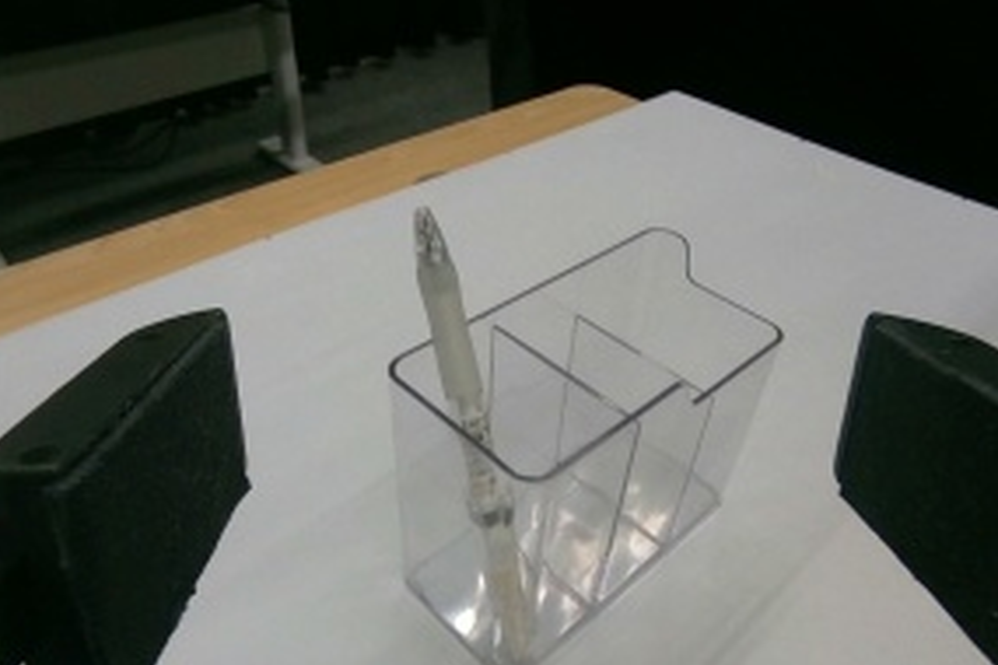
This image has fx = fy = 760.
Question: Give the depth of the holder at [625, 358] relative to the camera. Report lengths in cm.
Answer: 26.3

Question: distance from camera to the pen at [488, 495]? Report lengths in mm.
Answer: 203

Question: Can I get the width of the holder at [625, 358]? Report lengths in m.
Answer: 0.150

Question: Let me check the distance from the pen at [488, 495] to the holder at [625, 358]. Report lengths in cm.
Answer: 8.6

